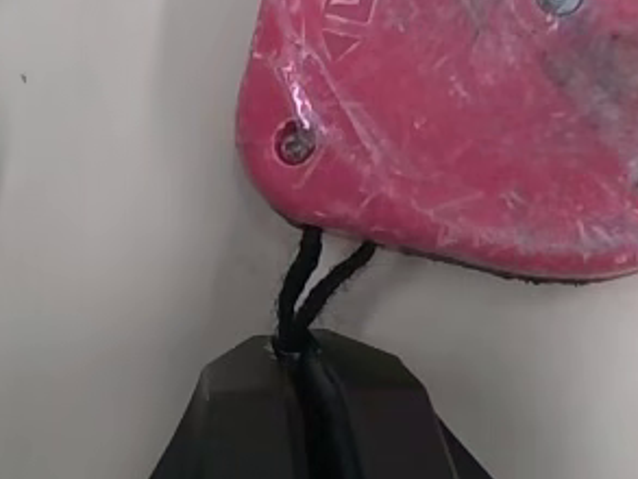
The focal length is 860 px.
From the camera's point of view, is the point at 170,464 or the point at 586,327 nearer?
the point at 170,464

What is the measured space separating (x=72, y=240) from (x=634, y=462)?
0.237ft

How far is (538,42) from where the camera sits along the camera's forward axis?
0.295 ft

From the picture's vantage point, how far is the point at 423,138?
8.9 cm

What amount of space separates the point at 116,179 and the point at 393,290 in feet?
0.12

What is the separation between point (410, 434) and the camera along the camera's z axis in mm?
76

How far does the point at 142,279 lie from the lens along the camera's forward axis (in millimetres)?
105

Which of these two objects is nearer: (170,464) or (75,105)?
(170,464)

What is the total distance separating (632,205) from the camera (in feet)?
0.29

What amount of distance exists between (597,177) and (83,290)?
0.06 meters

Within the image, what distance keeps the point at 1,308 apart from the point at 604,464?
0.07m

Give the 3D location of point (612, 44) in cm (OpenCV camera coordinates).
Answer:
(2.9, -1.9, 9.0)

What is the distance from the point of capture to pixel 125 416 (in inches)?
4.05

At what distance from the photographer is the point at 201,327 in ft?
0.34

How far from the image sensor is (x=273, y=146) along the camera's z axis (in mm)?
90

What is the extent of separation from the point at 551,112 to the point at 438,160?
0.01 m

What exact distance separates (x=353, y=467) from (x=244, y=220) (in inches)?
1.69

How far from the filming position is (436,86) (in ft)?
0.29

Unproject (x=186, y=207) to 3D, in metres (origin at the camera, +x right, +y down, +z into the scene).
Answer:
(-0.017, -0.004, 0.106)

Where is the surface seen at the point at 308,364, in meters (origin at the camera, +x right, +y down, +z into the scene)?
(-0.001, 0.013, 0.091)
